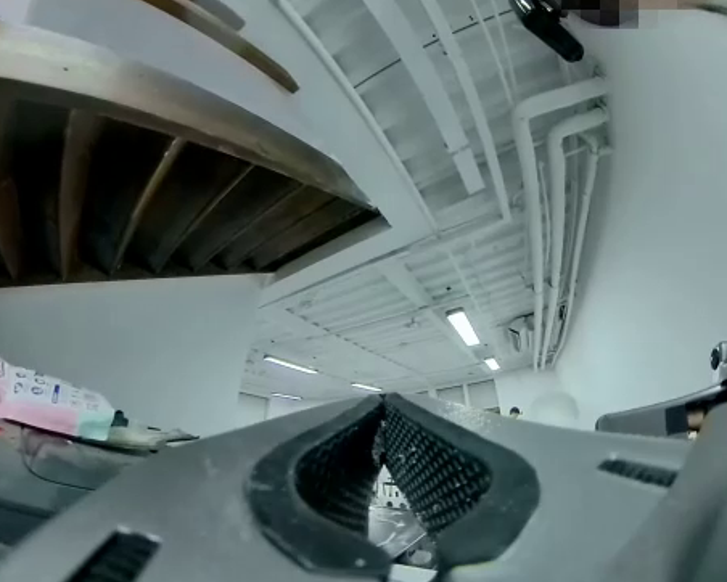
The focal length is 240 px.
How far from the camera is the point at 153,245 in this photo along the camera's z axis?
3.564ft

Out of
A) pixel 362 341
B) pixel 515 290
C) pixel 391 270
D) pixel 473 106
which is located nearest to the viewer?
pixel 473 106

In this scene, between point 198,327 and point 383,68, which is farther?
point 198,327

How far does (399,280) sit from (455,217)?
2.735 ft

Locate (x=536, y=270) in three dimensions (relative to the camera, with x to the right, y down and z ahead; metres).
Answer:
(1.460, -0.157, 1.772)

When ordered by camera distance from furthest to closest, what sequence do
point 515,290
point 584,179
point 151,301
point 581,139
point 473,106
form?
point 515,290, point 151,301, point 584,179, point 581,139, point 473,106

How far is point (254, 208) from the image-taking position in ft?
3.620

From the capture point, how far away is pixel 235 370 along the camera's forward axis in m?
1.782

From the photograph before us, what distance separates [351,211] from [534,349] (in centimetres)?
392.4

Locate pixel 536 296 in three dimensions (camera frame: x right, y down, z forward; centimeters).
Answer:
(173.4, 7.5, 211.7)

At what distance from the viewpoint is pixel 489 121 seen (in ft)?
3.696

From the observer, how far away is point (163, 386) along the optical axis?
49.44 inches

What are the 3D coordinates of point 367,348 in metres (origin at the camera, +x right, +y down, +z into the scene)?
(0.067, 1.015, 4.251)

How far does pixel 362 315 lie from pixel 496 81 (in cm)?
280.0

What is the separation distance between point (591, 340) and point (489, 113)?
2629mm

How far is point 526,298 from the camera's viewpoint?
2.770m

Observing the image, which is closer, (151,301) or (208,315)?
(151,301)

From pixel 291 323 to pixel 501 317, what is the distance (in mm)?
2957

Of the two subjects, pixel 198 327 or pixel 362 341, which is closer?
pixel 198 327

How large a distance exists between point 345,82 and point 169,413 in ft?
6.803

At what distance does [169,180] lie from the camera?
0.773m

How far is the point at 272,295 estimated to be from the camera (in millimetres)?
2343

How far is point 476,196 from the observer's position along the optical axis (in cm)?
136.4
